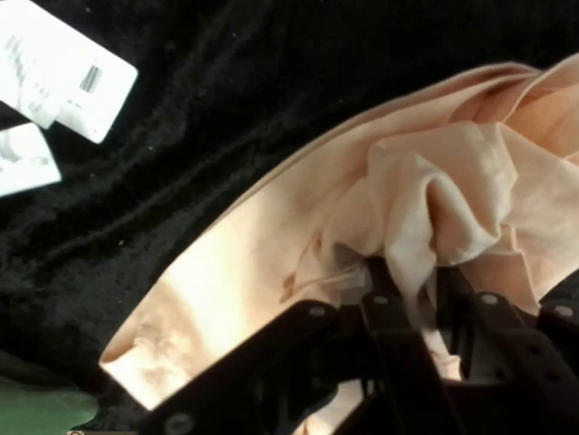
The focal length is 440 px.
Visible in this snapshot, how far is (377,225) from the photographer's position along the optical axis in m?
0.15

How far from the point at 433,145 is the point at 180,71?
9.5 centimetres

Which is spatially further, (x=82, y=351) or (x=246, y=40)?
(x=82, y=351)

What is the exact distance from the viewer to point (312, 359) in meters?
0.11

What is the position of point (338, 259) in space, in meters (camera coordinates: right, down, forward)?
(0.018, 0.015, 0.161)

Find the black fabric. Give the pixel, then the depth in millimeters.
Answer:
[183, 169], 186 millimeters

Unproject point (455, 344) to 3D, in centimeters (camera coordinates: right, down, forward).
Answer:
(5.2, 4.0, 13.6)

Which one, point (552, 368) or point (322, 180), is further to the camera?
point (322, 180)

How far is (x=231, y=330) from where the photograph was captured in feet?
0.65

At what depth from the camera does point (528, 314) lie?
0.12 metres

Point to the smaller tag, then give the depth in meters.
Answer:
(5,166), 0.156 meters

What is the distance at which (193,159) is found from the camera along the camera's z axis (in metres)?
0.18

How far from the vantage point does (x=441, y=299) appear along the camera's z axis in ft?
0.48

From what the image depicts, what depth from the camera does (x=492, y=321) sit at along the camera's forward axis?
0.366 ft

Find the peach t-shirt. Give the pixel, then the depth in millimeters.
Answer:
(279, 260), 183 millimeters

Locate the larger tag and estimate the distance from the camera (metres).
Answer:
(47,67), 0.165 metres

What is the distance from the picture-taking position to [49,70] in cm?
16.5

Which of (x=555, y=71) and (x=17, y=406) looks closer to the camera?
(x=555, y=71)

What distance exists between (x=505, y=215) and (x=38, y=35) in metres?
0.17

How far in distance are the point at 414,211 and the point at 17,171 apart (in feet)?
0.43

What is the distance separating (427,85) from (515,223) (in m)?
0.06
